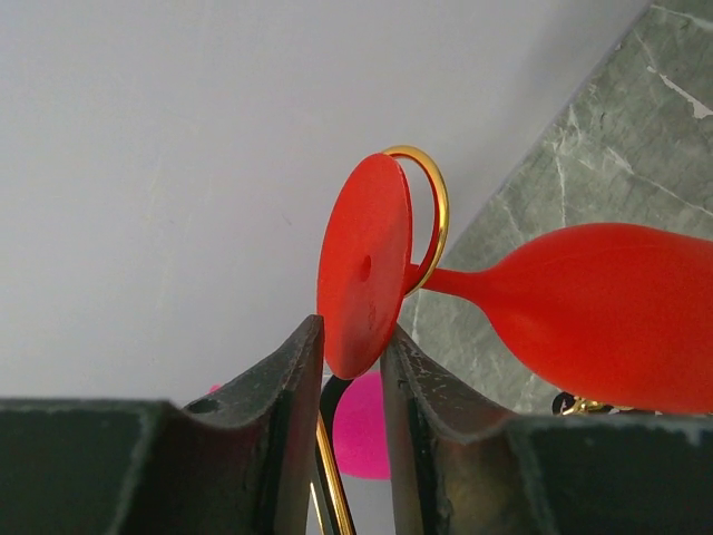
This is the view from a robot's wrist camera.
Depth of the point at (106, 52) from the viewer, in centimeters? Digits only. 23.6
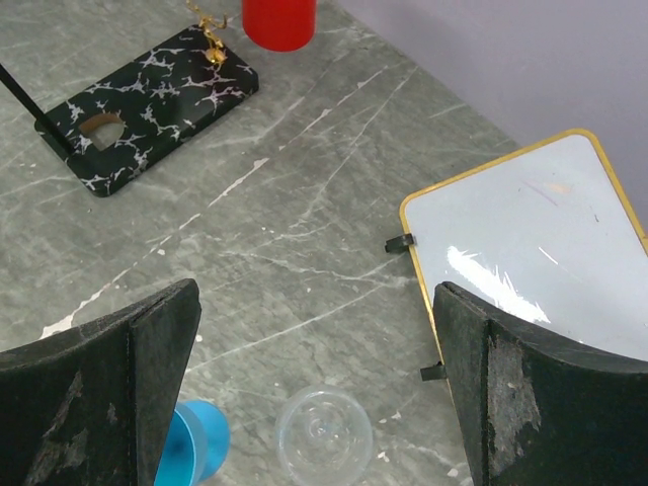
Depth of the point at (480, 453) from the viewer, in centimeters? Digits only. 10.6
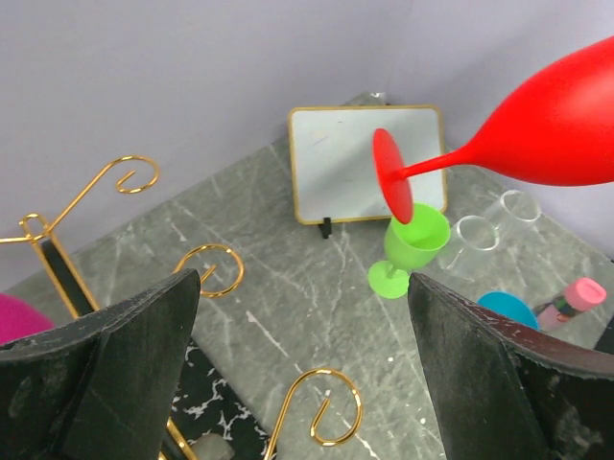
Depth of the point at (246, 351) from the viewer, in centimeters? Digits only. 56.7
